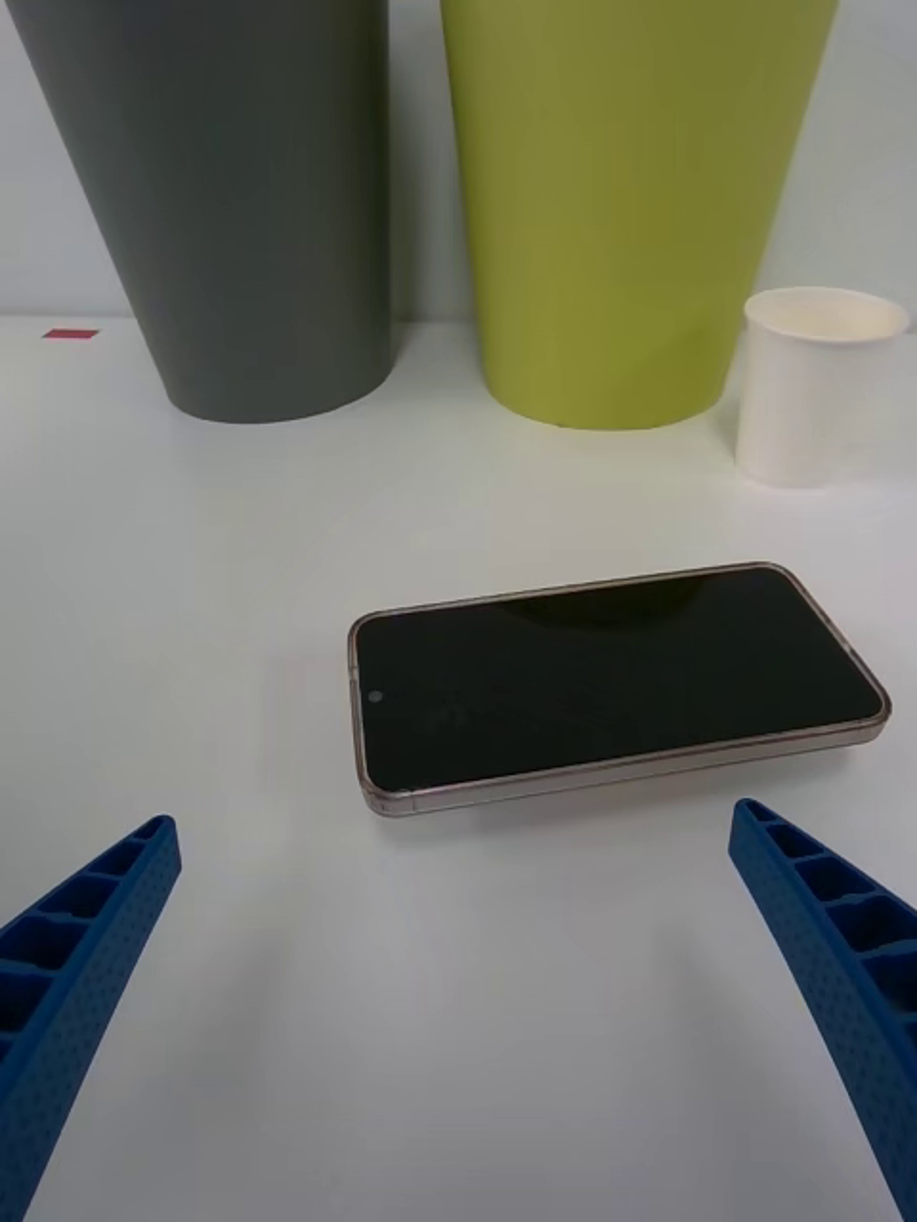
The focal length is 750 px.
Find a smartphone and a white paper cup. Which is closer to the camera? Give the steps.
Smartphone: at (705, 669), depth ≈ 24.0 cm
White paper cup: at (807, 371), depth ≈ 33.8 cm
Comparison: 24.0 < 33.8
Closer to the camera: smartphone
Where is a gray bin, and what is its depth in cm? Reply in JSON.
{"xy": [243, 193], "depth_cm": 37.9}
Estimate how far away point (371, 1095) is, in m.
0.186
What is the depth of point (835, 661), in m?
0.240
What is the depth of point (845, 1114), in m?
0.179
